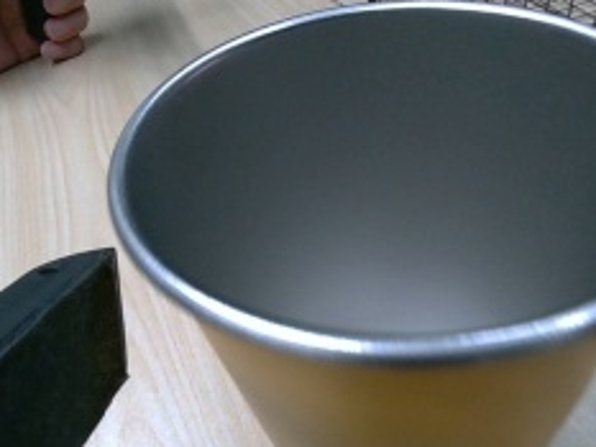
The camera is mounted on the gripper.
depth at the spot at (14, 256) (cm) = 24.4
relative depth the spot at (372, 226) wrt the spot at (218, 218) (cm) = 2.7
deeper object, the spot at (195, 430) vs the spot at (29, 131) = spot at (29, 131)
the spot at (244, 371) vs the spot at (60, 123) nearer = spot at (244, 371)
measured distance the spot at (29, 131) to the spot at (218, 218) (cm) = 25.5
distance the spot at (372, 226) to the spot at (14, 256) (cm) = 17.5
